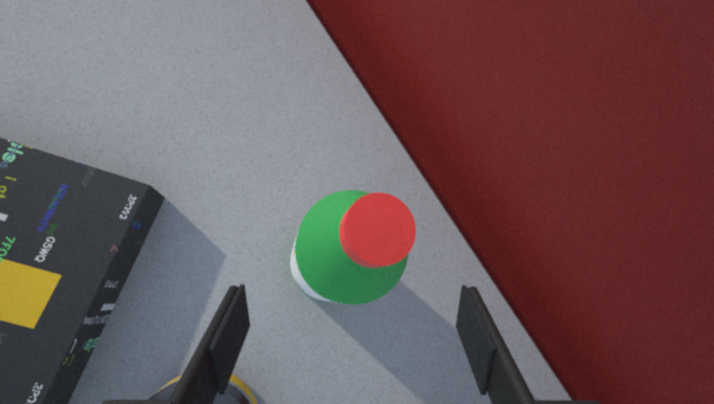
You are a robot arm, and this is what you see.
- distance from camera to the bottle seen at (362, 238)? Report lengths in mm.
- 139 millimeters
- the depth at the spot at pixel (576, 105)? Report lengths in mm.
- 223 millimeters
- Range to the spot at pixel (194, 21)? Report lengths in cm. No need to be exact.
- 34 centimeters
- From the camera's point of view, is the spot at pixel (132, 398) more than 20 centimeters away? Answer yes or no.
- Yes
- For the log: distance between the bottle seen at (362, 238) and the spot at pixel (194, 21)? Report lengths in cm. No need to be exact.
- 31 centimeters
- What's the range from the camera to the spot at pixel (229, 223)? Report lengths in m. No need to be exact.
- 0.30 meters
